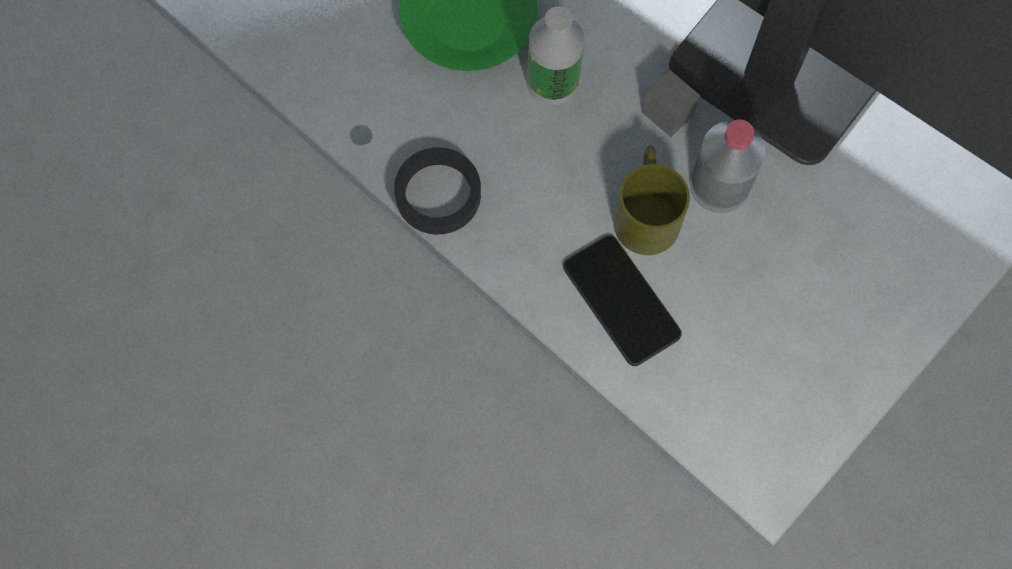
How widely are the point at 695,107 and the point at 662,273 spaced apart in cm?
20.3

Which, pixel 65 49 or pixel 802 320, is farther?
pixel 65 49

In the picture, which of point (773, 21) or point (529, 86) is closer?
point (773, 21)

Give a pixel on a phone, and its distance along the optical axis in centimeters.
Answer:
[622, 300], 154.7 centimeters

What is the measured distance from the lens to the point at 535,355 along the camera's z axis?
7.303 feet

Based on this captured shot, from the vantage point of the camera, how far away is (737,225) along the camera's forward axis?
1.588 metres

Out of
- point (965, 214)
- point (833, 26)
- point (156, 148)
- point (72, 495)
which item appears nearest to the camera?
point (833, 26)

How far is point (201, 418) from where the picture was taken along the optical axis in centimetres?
218.6

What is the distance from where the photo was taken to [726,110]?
1.626 metres

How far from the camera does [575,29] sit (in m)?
1.534

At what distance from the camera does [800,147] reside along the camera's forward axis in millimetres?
1610

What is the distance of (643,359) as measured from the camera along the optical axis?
5.002ft

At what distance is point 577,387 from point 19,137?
103.8 centimetres

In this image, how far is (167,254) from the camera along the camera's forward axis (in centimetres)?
227.7

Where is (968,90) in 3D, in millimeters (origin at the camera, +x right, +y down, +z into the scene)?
(479, -201, 1433)

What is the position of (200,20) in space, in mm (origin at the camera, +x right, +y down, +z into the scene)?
(-370, -319, 1670)

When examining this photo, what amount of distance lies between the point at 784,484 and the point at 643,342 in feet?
0.710

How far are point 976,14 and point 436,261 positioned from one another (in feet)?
3.698
